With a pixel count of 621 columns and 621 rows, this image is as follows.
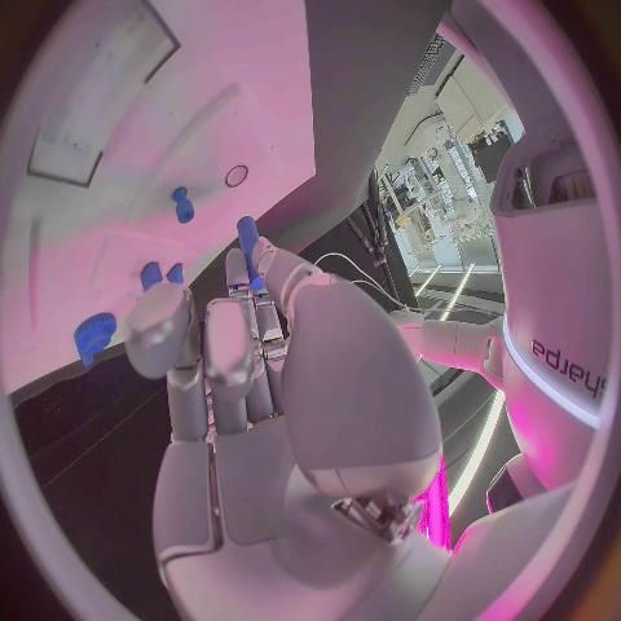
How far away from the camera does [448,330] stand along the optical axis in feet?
1.109

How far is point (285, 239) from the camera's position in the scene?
41.4 cm

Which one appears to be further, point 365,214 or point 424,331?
point 365,214

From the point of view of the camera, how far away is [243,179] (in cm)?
14.4

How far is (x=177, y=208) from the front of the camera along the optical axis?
0.099 metres

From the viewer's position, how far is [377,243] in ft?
2.087

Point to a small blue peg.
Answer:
(247, 239)

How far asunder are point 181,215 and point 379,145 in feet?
1.038

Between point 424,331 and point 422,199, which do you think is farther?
point 422,199

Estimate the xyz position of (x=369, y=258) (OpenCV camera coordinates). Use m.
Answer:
(0.264, -0.166, 0.663)

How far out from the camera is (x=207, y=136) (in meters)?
0.083

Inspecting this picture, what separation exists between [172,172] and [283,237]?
1.033 ft

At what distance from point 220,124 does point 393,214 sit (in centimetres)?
349.2

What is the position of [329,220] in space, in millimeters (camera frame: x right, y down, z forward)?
(79, -221, 510)

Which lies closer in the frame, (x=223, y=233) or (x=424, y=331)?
(x=223, y=233)

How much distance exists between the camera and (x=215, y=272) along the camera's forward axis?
0.302 meters

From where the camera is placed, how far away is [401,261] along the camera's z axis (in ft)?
4.188

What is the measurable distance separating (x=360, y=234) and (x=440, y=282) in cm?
392.9
